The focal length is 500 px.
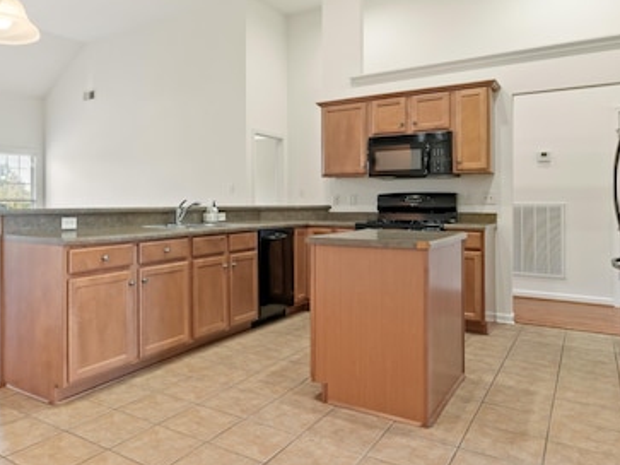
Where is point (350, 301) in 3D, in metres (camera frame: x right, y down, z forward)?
(0.19, 0.36, 2.75)

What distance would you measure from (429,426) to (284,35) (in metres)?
5.78

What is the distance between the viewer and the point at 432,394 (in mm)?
2710

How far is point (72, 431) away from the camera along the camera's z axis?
233 centimetres

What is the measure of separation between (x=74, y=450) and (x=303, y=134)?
530 centimetres

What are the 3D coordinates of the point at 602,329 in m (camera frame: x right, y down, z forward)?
(2.39, 0.79, 4.83)

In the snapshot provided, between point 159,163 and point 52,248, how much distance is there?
4.76 metres

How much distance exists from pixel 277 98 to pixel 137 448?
542 centimetres

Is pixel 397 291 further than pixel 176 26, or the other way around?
pixel 176 26

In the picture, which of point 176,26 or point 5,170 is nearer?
point 176,26

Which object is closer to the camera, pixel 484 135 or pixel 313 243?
pixel 313 243

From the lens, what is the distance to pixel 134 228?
3.79 metres

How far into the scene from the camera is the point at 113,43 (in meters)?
7.47

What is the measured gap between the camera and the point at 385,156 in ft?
16.7

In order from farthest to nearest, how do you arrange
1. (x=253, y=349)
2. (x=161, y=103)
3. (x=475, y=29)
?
(x=161, y=103)
(x=475, y=29)
(x=253, y=349)

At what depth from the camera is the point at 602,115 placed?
5.85m

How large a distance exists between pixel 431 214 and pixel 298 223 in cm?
126

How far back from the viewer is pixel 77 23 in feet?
22.7

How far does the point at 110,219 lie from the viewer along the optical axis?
12.0ft

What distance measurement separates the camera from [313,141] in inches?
266

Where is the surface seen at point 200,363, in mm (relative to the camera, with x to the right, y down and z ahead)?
(-763, 892, 3422)

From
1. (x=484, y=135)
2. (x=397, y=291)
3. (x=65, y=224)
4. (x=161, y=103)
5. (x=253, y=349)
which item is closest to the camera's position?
(x=397, y=291)

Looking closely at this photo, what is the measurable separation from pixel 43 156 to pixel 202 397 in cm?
767
